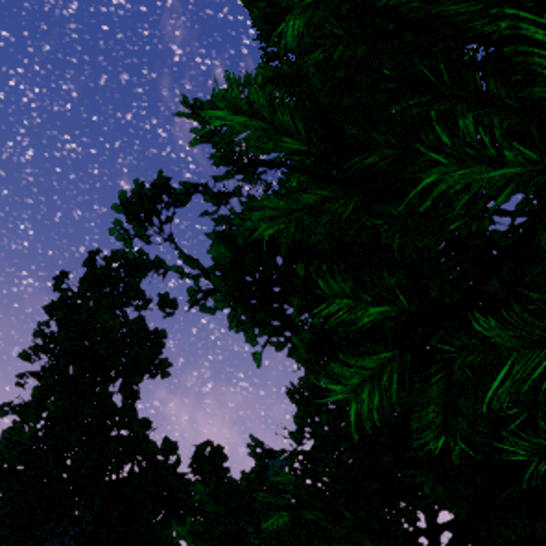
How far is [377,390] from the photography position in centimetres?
242

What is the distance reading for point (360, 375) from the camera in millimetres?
2463

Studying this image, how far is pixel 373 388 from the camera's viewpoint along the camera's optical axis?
7.97 feet

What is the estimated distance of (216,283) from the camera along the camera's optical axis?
6.47 metres

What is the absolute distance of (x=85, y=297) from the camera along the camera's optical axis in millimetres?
47588

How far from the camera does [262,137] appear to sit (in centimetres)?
229

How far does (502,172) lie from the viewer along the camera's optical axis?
1452 millimetres

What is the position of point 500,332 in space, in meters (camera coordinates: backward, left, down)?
(-1.46, -0.53, 0.15)

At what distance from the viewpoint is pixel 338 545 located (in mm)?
4932

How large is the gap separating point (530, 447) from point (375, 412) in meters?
0.55

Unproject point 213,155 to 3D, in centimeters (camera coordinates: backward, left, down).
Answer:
(-1242, 133, -243)

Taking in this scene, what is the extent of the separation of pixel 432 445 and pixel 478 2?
1520mm

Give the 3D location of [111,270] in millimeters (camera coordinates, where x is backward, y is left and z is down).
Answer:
(-51026, 14515, -169)

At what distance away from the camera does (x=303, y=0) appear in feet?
8.06
